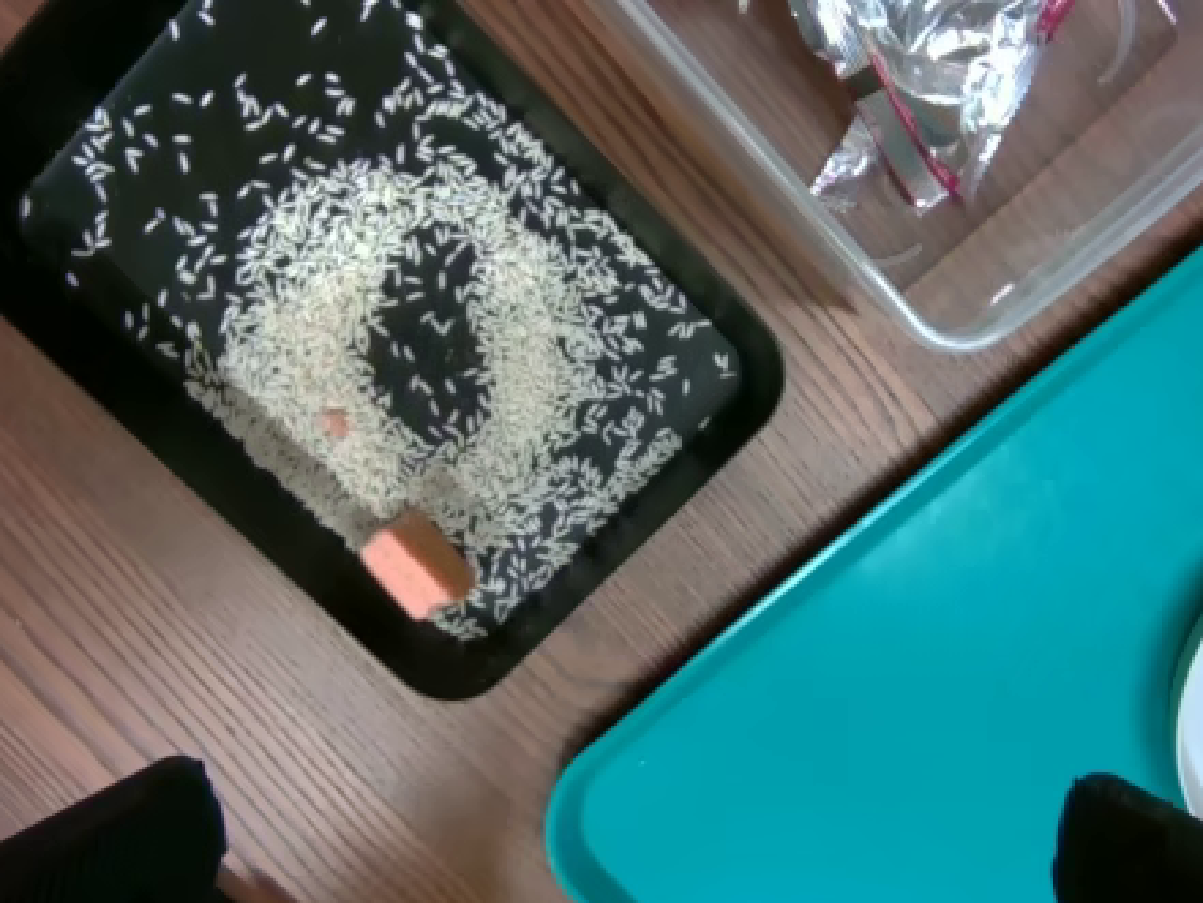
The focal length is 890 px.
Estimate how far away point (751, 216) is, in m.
0.342
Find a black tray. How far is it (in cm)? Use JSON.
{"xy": [77, 50], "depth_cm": 30.7}
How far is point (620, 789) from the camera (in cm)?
38.0
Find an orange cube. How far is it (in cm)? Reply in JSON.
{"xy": [410, 557], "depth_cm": 32.1}
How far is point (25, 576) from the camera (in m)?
0.359
